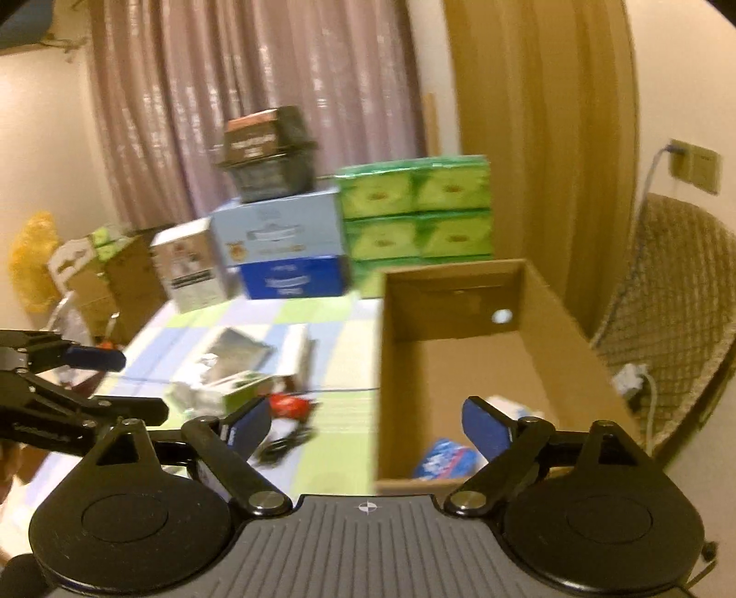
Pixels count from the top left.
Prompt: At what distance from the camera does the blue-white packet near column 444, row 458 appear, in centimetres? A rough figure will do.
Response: Somewhere near 32 cm.

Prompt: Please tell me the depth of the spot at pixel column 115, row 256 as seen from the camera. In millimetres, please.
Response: Maybe 1101 mm.

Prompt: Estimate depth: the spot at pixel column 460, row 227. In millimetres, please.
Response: It's roughly 546 mm from the lens.

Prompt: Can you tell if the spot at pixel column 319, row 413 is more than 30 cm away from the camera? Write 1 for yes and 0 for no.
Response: 1

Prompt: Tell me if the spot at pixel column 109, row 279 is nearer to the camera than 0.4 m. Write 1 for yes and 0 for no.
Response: 0

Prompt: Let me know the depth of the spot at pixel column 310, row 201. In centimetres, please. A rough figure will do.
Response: 58 cm, roughly.

